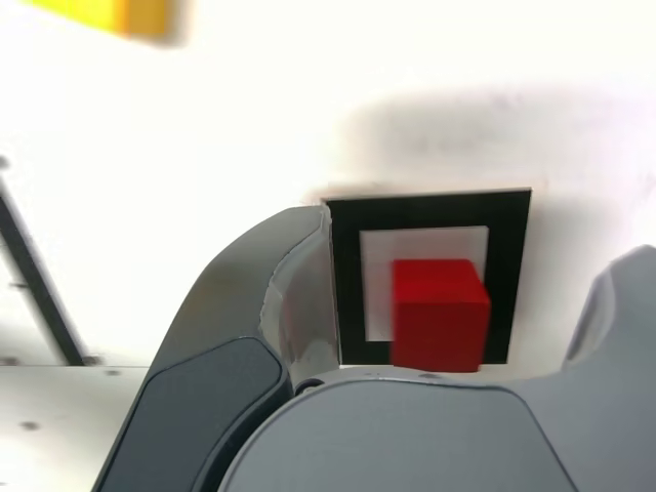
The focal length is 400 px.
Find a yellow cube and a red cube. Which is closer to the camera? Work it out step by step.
Yellow cube: pixel (131, 17), depth ≈ 13.9 cm
Red cube: pixel (441, 312), depth ≈ 17.5 cm
Comparison: 13.9 < 17.5
Closer to the camera: yellow cube
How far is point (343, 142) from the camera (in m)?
0.184
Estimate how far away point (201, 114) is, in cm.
18.4
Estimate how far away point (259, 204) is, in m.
0.202
